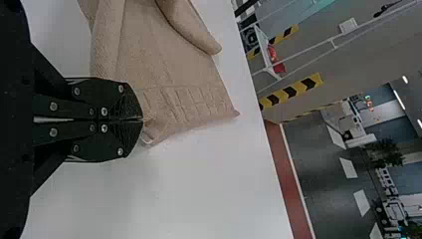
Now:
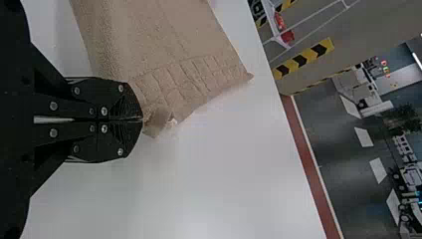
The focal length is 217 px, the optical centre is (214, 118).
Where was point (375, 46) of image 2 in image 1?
[360, 84]
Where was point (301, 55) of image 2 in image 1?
[291, 86]
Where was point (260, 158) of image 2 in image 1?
[243, 211]
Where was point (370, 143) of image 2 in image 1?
[354, 175]
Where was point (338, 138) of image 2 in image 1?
[324, 169]
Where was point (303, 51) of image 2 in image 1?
[293, 83]
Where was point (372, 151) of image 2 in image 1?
[356, 183]
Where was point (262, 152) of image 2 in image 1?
[246, 204]
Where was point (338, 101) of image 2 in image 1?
[325, 131]
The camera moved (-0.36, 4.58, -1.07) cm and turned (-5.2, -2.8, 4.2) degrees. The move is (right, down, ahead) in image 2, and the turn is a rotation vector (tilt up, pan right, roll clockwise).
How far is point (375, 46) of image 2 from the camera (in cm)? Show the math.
Same point in image 1: (360, 84)
Lens distortion: small
With the camera's turn undone = (360, 84) rotated by (5.2, 2.8, -4.2) degrees = (375, 50)
Disparity in y = 50 - 46 = 4 px, too small to triangulate
Depth ~ 208.6 cm
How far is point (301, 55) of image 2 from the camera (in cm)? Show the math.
Same point in image 1: (291, 86)
Lens distortion: small
With the camera's turn undone = (291, 86) rotated by (5.2, 2.8, -4.2) degrees = (301, 59)
Disparity in y = 59 - 55 = 4 px, too small to triangulate
Depth ~ 208.0 cm
